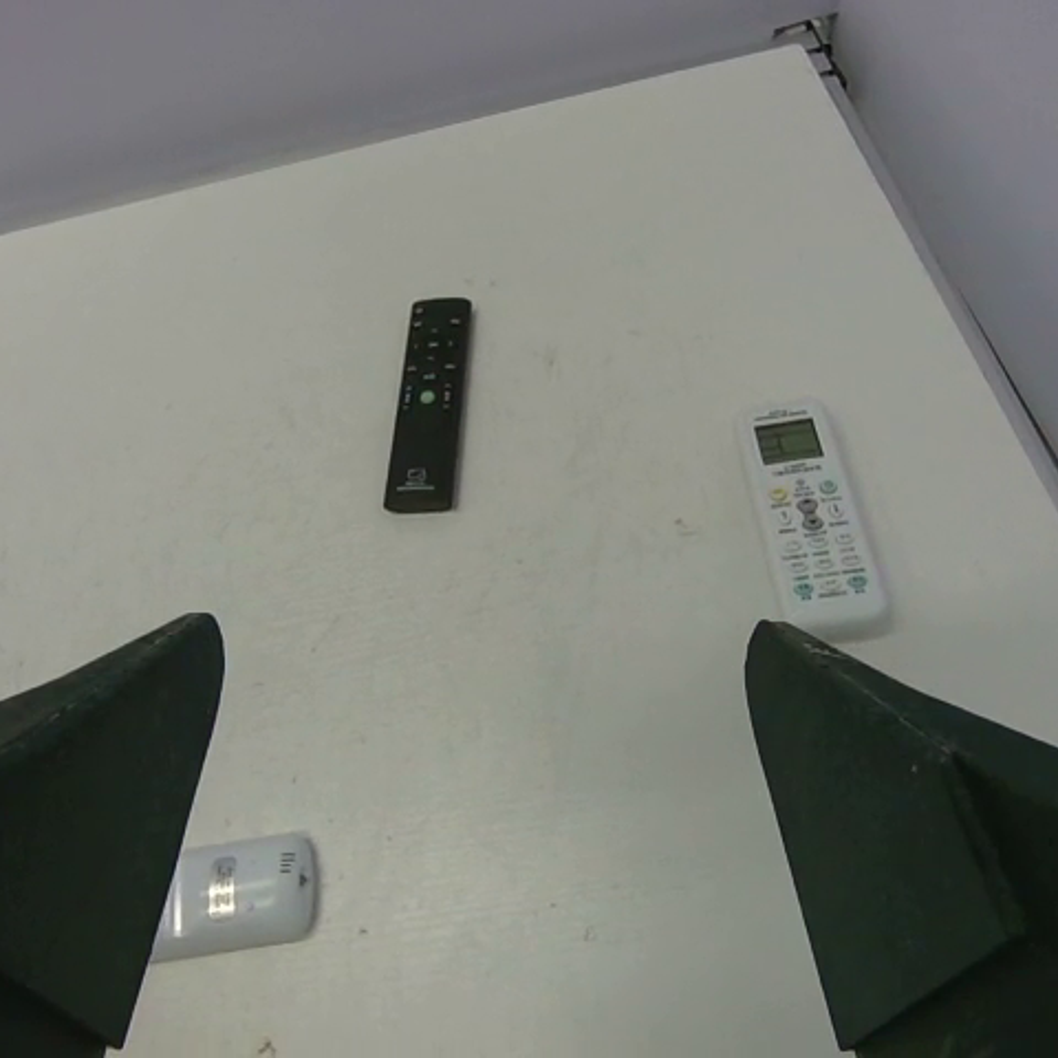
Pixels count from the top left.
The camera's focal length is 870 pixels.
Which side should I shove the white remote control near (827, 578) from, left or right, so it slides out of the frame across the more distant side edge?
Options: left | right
right

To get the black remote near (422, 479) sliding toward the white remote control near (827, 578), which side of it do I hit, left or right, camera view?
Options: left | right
left

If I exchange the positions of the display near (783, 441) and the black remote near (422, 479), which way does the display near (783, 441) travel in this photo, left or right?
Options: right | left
left

